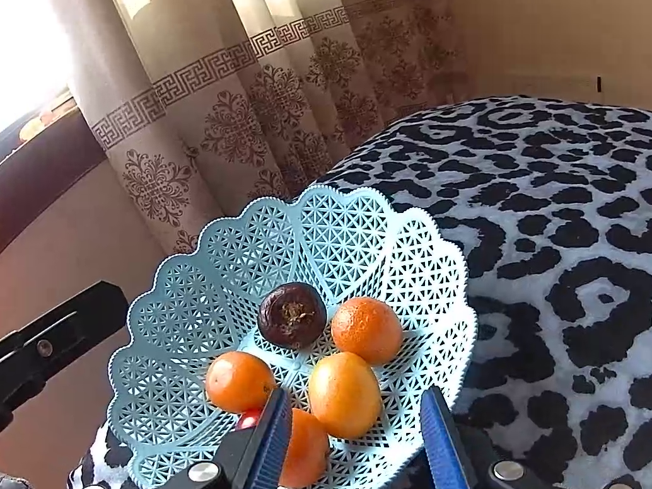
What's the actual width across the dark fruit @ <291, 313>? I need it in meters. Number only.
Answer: 0.042
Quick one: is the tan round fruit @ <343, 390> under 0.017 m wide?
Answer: No
